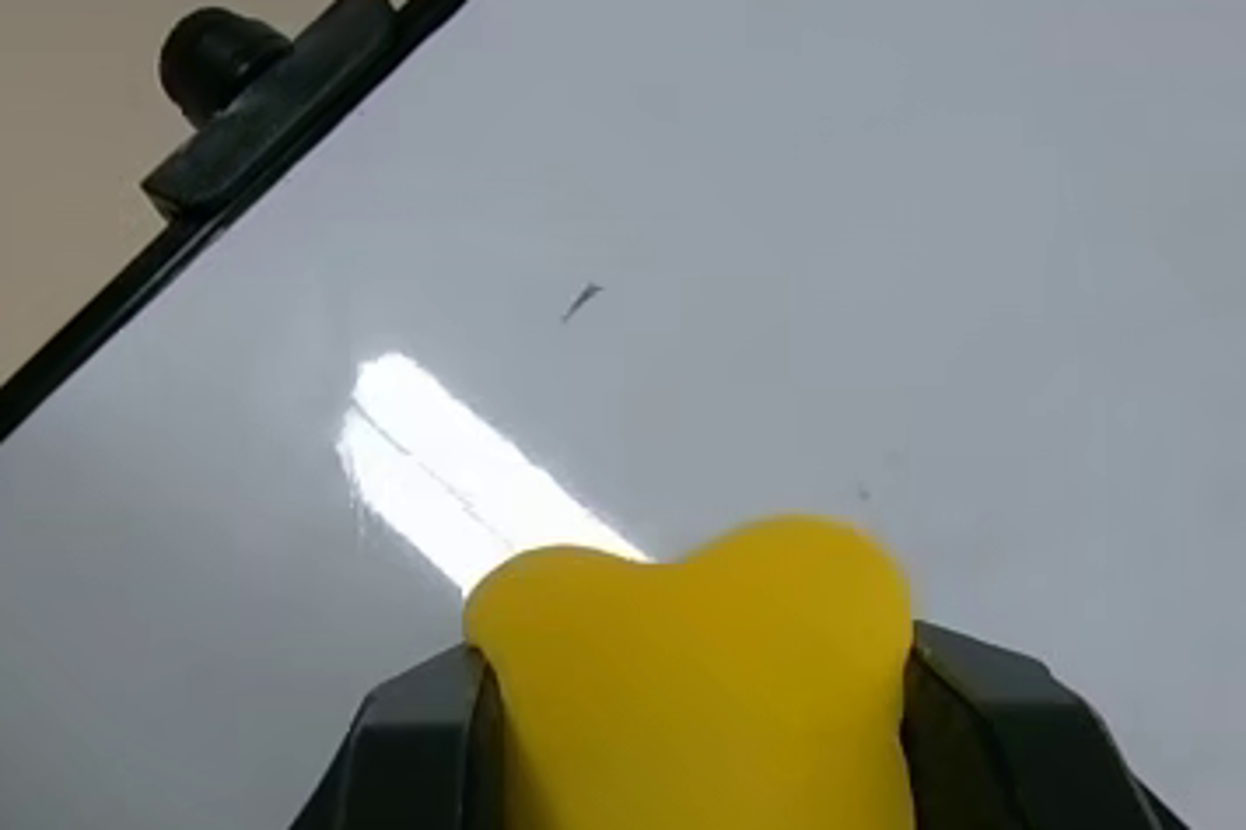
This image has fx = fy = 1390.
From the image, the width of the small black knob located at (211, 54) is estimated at 1 cm.
